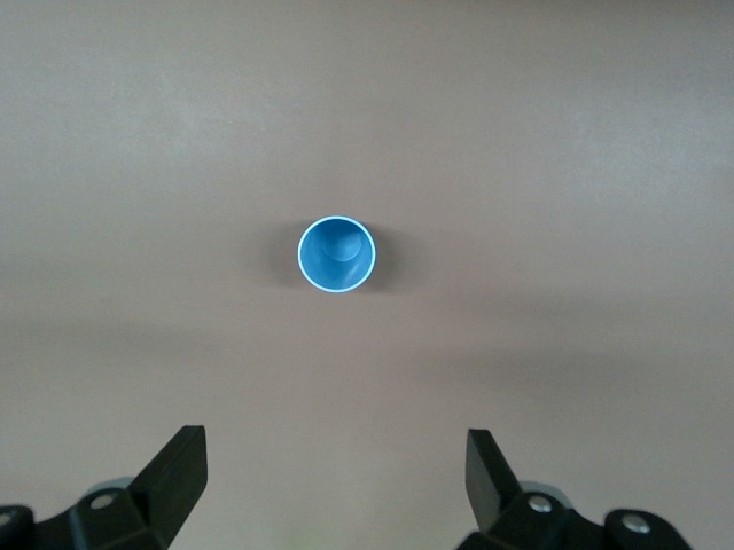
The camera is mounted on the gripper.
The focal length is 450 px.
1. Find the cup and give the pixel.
x=338, y=256
